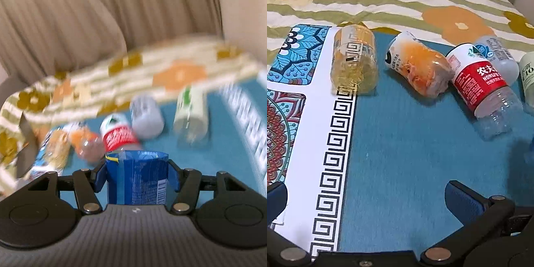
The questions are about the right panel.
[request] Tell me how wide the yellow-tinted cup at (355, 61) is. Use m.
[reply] 0.054 m.
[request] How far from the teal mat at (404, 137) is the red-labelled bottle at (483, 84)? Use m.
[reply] 0.120 m.
